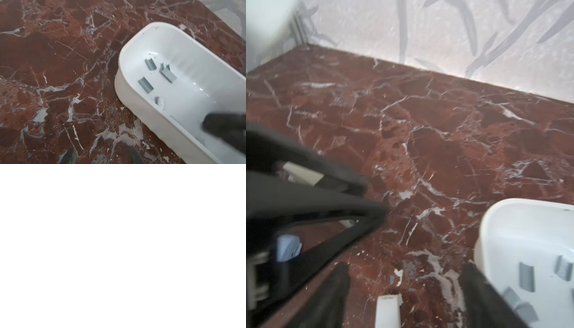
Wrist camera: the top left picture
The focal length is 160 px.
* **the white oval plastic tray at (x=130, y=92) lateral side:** right
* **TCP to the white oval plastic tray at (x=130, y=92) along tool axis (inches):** 4.6
